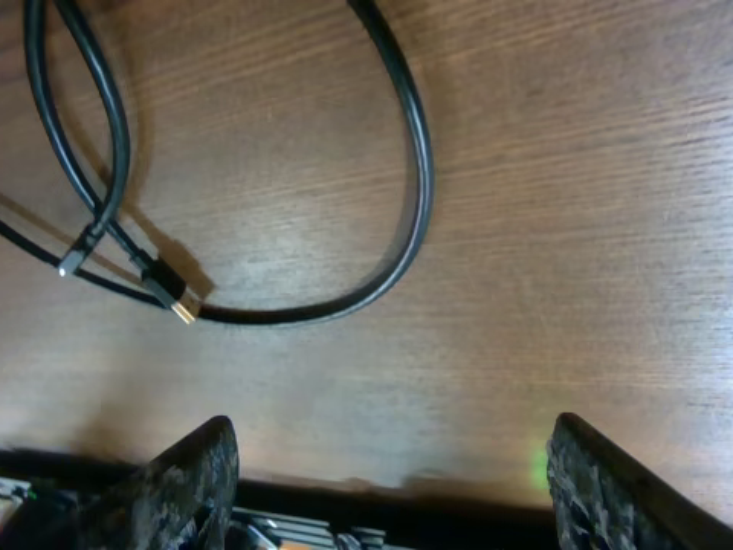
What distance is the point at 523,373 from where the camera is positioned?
210 millimetres

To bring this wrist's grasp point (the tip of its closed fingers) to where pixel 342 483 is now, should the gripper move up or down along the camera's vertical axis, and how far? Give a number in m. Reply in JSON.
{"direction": "down", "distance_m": 0.114}

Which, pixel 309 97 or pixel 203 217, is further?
pixel 203 217

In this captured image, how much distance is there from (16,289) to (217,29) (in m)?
0.242

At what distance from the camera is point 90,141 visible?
19.8 cm

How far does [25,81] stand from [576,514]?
0.733ft

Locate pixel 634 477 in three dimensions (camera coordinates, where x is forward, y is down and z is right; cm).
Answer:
(6.9, 2.9, 3.9)

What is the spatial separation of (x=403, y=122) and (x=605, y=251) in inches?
3.01

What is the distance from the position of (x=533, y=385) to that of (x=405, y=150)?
121 millimetres

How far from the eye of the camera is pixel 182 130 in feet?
0.587

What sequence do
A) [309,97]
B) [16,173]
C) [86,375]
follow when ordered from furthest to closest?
[86,375]
[16,173]
[309,97]

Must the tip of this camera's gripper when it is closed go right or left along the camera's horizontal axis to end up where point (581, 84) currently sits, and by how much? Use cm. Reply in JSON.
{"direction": "right", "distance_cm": 5.2}

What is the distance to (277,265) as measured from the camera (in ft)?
0.697

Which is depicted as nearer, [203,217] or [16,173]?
[203,217]

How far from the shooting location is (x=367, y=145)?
0.159m

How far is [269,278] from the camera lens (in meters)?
0.221

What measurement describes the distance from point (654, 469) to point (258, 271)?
0.678ft

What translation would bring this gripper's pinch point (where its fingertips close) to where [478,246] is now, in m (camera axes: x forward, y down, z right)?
(0.077, -0.044, 0.035)

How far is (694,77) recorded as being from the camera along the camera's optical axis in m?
0.116

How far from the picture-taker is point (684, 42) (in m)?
0.112

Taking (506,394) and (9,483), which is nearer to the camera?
(506,394)

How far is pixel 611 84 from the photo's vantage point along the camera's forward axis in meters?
0.123

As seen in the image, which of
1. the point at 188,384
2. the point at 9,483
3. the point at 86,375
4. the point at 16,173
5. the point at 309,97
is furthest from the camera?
the point at 9,483

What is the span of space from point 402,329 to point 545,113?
111 millimetres

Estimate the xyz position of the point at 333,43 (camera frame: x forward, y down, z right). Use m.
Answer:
(0.140, -0.065, -0.009)

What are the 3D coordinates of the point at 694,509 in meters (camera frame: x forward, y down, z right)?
(0.062, 0.030, 0.042)

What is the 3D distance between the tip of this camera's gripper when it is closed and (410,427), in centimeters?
18.3
